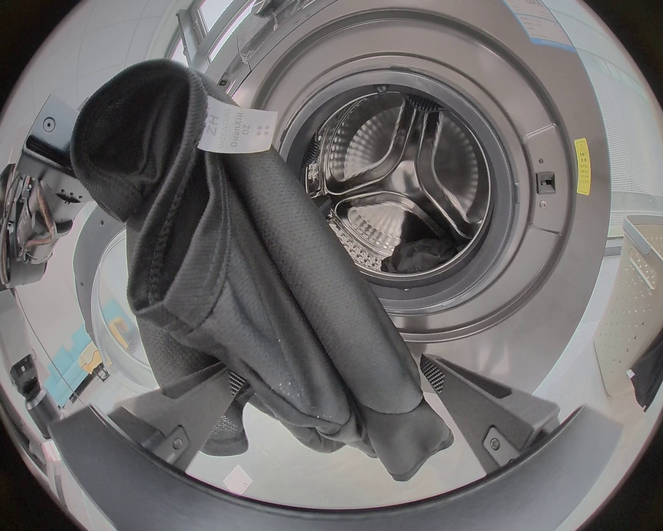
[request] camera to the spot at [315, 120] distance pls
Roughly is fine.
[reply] Approx. 19 centimeters.
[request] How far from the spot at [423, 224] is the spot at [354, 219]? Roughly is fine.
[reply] Approx. 22 centimeters.
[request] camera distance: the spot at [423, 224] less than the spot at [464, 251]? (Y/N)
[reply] N.
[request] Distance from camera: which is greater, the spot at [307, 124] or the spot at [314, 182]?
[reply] The spot at [314, 182].
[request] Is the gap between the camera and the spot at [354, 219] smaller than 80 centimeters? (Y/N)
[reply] Y.
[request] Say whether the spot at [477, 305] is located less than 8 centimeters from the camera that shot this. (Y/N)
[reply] N.
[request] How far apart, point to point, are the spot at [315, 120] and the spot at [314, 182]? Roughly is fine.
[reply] Approx. 35 centimeters.
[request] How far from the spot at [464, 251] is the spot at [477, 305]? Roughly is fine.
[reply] Approx. 9 centimeters.
